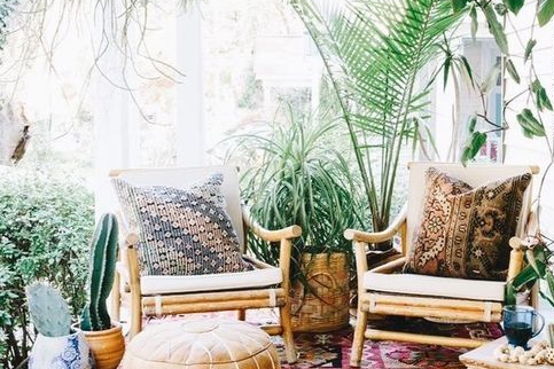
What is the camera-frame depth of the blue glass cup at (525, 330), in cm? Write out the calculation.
Edge pixels: (523, 306), (523, 348)
Actual size across the line of sight: about 14.3 cm
Apparent size = 348 - 306 = 42 px
Focal length: about 900 px
Depth = focal length * actual size / apparent size = 900 * 14.3 / 42 = 306.4 cm
